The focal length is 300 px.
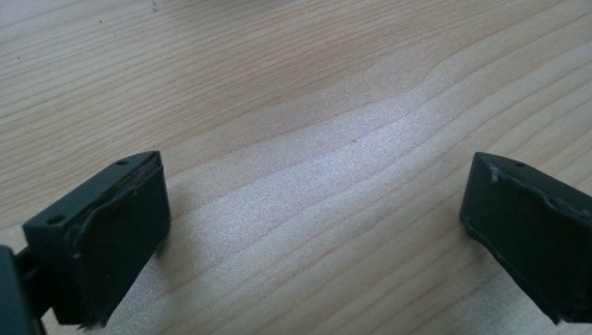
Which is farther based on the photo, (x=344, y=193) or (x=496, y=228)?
(x=344, y=193)

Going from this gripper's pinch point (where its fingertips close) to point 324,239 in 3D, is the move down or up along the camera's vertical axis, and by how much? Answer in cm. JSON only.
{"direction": "down", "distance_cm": 2.2}

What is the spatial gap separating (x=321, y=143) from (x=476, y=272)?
0.274ft

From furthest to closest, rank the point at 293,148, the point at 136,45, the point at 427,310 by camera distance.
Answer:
the point at 136,45 > the point at 293,148 > the point at 427,310

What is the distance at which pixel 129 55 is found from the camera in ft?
0.519

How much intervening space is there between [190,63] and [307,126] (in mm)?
71

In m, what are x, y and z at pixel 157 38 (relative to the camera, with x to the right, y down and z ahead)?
(-0.075, -0.070, 0.162)

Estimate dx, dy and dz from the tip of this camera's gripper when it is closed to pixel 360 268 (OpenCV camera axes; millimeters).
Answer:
(16, 33, 8)

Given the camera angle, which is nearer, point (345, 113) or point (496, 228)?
point (496, 228)

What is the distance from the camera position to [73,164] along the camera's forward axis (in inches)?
5.36

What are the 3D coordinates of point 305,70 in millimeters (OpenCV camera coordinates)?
(5, -50, 155)

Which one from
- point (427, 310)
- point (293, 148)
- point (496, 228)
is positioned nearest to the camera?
point (496, 228)

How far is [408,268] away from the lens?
0.121 metres

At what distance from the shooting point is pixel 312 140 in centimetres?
14.1

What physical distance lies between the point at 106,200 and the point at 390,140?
0.377 ft

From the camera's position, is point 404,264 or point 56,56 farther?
point 56,56

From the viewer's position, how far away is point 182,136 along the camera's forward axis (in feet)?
0.463

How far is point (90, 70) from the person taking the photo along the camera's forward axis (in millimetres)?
155

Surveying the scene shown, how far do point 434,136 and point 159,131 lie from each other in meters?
0.129

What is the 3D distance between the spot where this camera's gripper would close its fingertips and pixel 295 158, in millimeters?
28

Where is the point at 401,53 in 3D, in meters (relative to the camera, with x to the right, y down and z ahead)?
(0.056, -0.060, 0.160)

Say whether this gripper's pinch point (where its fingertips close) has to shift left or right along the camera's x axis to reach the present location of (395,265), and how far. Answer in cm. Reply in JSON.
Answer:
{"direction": "right", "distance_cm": 3.1}

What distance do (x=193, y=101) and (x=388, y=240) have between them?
0.111 meters

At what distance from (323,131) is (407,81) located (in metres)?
0.052

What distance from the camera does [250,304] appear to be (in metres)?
0.116

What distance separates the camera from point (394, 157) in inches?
5.45

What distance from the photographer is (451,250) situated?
0.407ft
